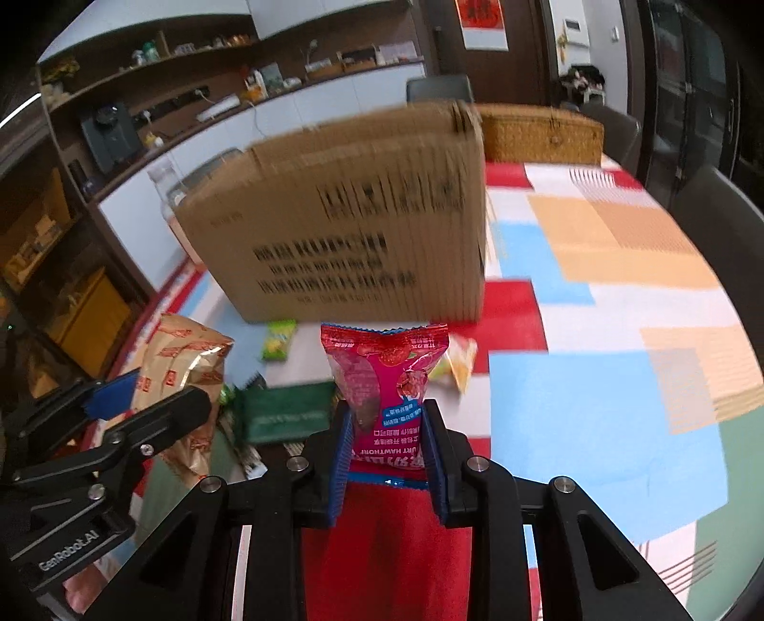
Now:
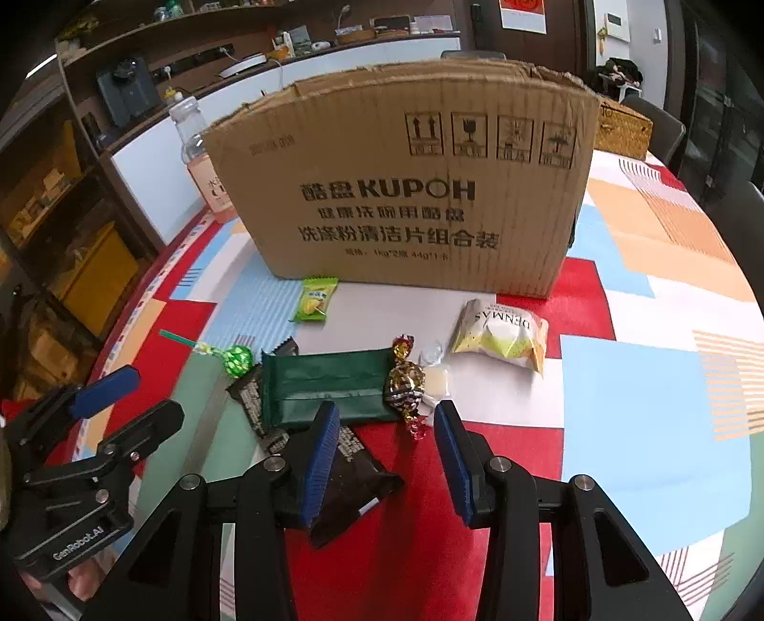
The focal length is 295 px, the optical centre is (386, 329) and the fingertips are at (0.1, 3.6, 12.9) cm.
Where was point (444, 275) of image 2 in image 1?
[380, 312]
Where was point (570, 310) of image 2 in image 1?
[501, 328]
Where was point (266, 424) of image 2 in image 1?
[240, 446]
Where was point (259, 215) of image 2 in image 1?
[225, 273]
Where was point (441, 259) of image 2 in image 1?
[374, 299]
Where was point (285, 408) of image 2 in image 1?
[252, 432]
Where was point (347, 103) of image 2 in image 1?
[275, 186]
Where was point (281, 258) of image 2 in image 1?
[249, 307]
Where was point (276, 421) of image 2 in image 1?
[247, 443]
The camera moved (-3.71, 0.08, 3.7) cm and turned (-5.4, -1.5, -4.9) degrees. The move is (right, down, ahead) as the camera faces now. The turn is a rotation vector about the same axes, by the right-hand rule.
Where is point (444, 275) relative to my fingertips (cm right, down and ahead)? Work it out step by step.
Match in image 1: (380, 312)
Lens distortion: small
Corrected for the turn = (380, 312) rotated by (5.4, 1.5, 4.9) degrees = (390, 284)
Disparity in x = 390 - 444 = -54 px
Pixels from centre = 390 - 386 = 4 px
Depth = (focal length * move right - pixels from centre * move ahead) / disparity = (295 * (-3.71) - 4 * 3.7) / (-54) = (-1094.45 - 14.8) / (-54) = -1109.25 / (-54) = 20.5 cm
Right of the camera = (x - centre x) * depth / focal length = (444 - 386) * 20.5 / 295 = 4.0 cm
Down from the camera = (y - centre y) * depth / focal length = (275 - 329) * 20.5 / 295 = -3.8 cm
From the fingertips = (right, down, depth) - fingertips = (4.0, -3.8, 20.5) - (0.1, 3.6, 12.9) = (3.9, -7.4, 7.6) cm
Between the fingers? no
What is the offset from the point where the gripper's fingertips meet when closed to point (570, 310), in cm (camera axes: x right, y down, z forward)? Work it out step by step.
Match in image 1: (501, 328)
Lens distortion: too large to triangulate
Depth ≈ 19.0 cm
Right of the camera ≈ 13.7 cm
Down from the camera ≈ -1.4 cm
From the fingertips = (right, down, depth) - fingertips = (13.7, -1.4, 19.0) - (0.1, 3.6, 12.9) = (13.6, -5.0, 6.1) cm
Between the fingers? no
